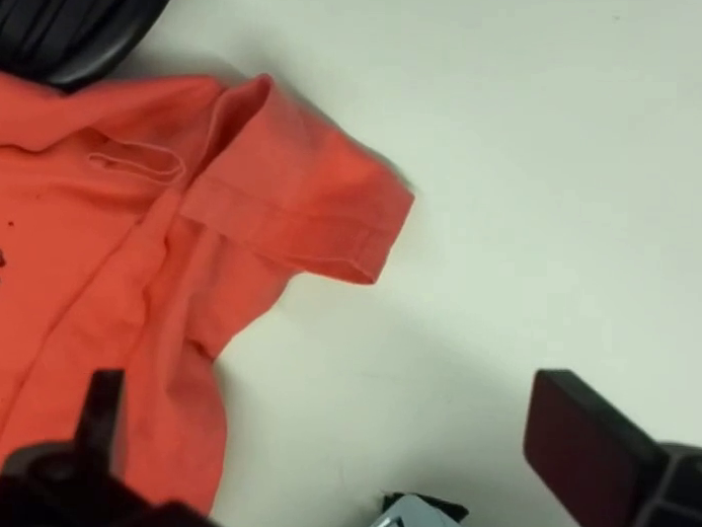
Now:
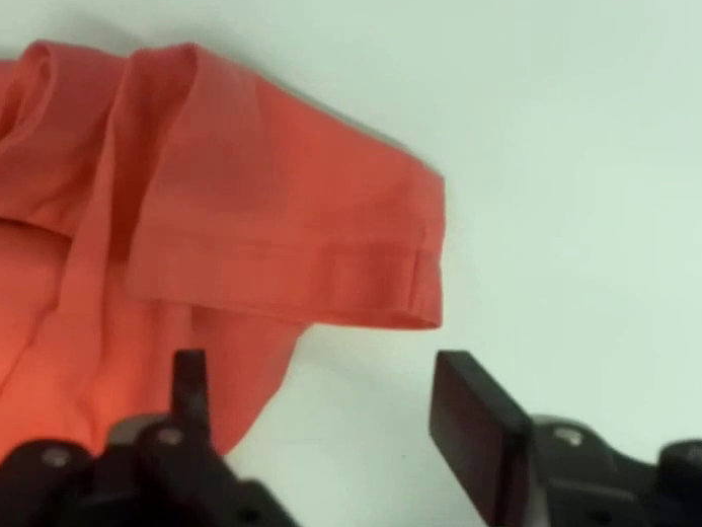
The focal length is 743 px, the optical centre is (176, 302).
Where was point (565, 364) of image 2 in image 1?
[585, 365]
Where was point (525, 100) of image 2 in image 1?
[597, 173]
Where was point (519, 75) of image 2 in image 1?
[597, 154]
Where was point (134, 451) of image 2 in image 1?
on the gripper
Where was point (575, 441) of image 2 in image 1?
on the gripper
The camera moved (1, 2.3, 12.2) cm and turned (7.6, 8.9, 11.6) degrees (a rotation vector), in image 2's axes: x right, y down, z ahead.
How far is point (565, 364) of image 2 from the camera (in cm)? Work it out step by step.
In image 1: (585, 365)
Lens distortion: small
Without the rotation = (585, 365) rotated by (-7.6, -8.9, -11.6) degrees = (463, 389)
Shift in x = 463 - 565 = -102 px
Pixels from centre = 463 - 176 = 287 px
Depth = (focal length * move right - pixels from centre * move ahead) / shift = (743 * 1 - 287 * 12.2) / (-102) = (743 - 3501.4) / (-102) = -2758.4 / (-102) = 27.0 cm
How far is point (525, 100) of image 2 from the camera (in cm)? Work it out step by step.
In image 1: (597, 173)
Lens distortion: small
Without the rotation = (597, 173) rotated by (-7.6, -8.9, -11.6) degrees = (429, 214)
Shift in y = 214 - 100 = 114 px
Pixels from centre = 214 - 302 = -88 px
Depth = (focal length * move down - pixels from centre * move ahead) / shift = (743 * 2.3 - (-88) * 12.2) / 114 = (1708.9 - (-1073.6)) / 114 = 2782.5 / 114 = 24.4 cm
